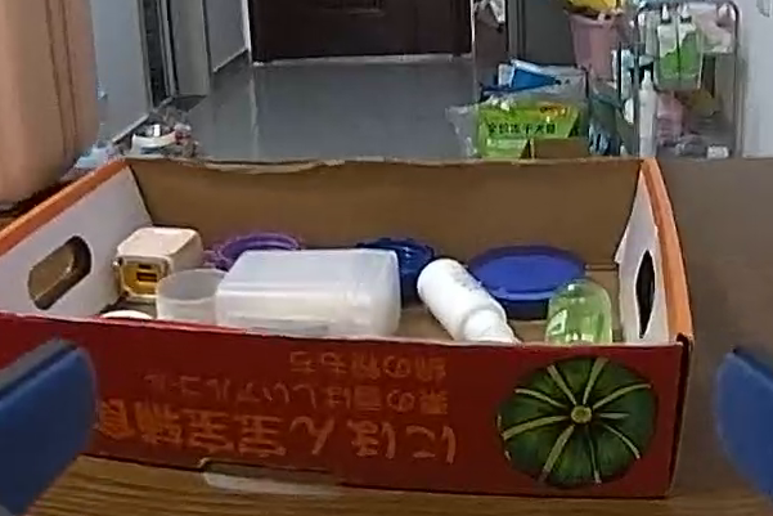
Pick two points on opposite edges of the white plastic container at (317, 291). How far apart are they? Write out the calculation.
Real span ~ 8.8 cm
Edges: (218, 294), (399, 294)
Span in pixels = 399 - 218 = 181 px
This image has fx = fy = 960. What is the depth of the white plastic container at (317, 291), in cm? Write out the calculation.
Depth = focal length * real span / span in pixels = 960 * 8.8 / 181 = 46.7 cm
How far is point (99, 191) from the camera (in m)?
0.543
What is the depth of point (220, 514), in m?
0.346
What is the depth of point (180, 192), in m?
0.580
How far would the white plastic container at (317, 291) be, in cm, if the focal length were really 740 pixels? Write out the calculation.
Depth = focal length * real span / span in pixels = 740 * 8.8 / 181 = 36.0 cm
